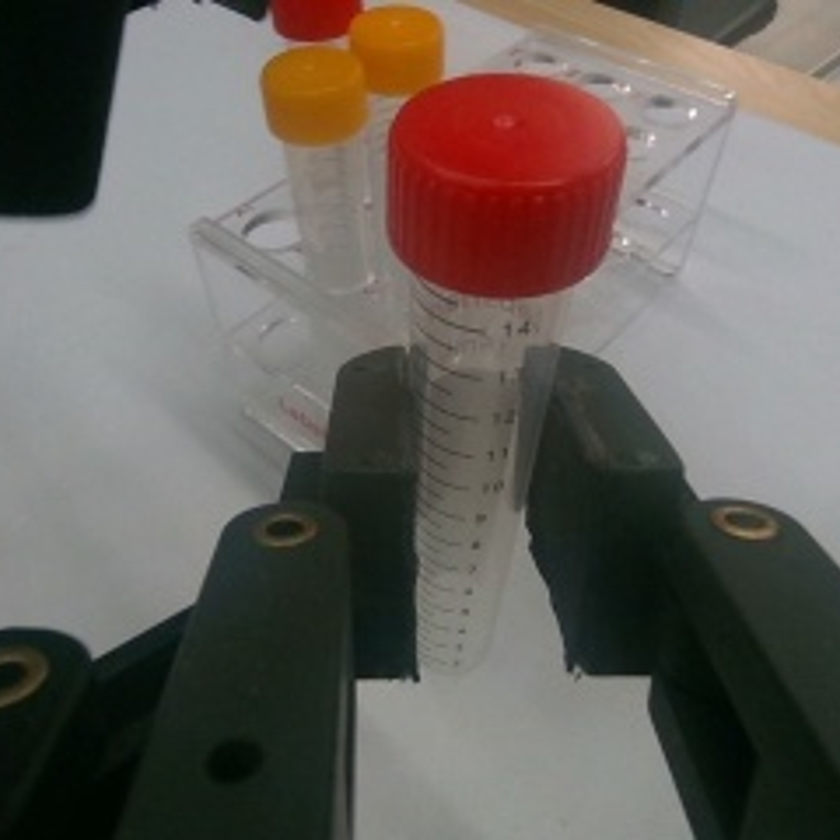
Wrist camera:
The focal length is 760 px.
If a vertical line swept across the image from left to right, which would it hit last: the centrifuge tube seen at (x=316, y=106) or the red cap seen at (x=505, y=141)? the red cap
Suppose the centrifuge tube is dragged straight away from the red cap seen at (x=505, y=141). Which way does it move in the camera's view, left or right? left
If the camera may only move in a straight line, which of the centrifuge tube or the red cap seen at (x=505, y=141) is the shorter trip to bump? the red cap
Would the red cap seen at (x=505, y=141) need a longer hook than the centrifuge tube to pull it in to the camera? no
